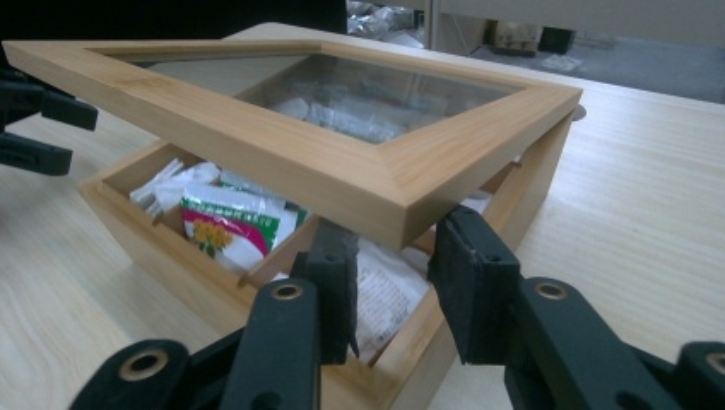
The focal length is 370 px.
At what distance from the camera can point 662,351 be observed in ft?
0.656

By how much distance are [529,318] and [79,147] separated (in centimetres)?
49.0

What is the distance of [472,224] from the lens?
84mm

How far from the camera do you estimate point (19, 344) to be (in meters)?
0.235

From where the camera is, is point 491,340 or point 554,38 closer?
point 491,340

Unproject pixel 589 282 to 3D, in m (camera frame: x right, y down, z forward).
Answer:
(0.143, 0.049, 0.233)

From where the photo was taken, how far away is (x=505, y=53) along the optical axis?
2.040m

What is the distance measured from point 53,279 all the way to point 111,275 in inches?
1.75

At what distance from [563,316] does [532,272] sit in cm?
19.8

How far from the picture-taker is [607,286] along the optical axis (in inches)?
9.10

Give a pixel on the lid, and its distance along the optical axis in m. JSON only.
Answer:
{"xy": [300, 146], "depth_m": 0.091}

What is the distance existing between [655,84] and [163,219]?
215.0 centimetres

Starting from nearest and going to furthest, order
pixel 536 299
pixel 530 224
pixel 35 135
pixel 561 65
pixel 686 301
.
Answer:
pixel 536 299
pixel 686 301
pixel 530 224
pixel 35 135
pixel 561 65

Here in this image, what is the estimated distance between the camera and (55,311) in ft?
0.823

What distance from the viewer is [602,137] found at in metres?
0.345

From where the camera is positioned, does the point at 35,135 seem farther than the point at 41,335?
Yes

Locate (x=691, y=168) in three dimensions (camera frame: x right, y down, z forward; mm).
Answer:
(272, -30, 304)

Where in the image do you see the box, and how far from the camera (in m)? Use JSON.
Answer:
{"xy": [171, 257], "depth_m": 0.174}

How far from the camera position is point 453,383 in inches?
7.73
